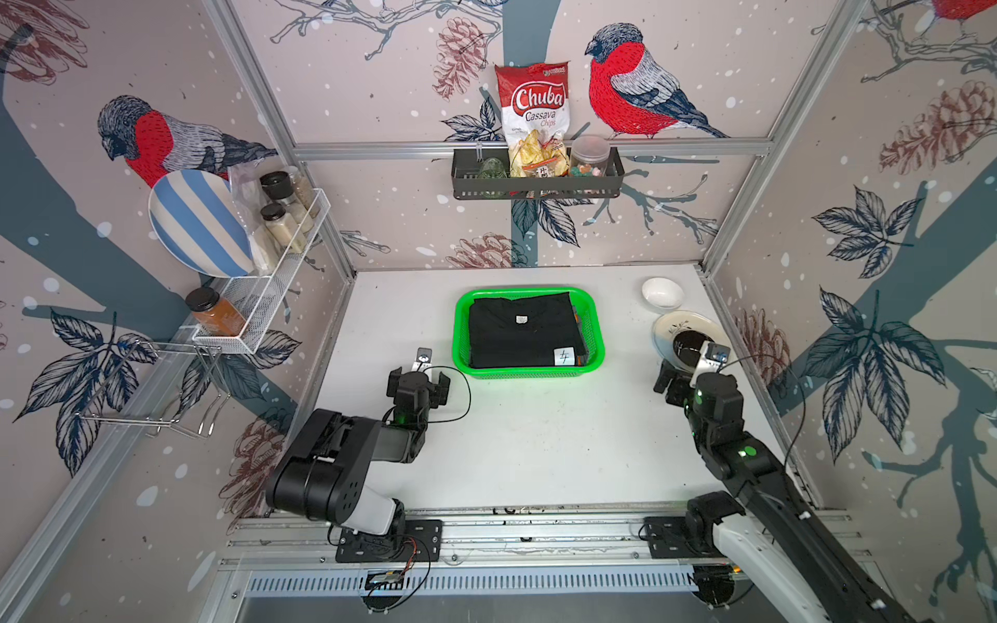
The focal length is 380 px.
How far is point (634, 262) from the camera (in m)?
1.283
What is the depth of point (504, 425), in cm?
90.6
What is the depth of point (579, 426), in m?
0.901
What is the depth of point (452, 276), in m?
1.237
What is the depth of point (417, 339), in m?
1.078
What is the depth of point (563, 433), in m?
0.895
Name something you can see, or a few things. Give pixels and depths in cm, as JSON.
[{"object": "green plastic basket", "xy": [589, 304], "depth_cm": 103.0}, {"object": "black folded t-shirt", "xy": [531, 330], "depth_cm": 101.3}, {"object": "beige spice jar", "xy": [287, 234], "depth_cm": 78.4}, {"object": "small white bowl", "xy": [660, 293], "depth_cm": 112.7}, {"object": "chrome wire hook rack", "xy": [195, 398], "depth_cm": 69.2}, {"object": "orange spice jar", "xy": [215, 315], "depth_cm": 62.0}]
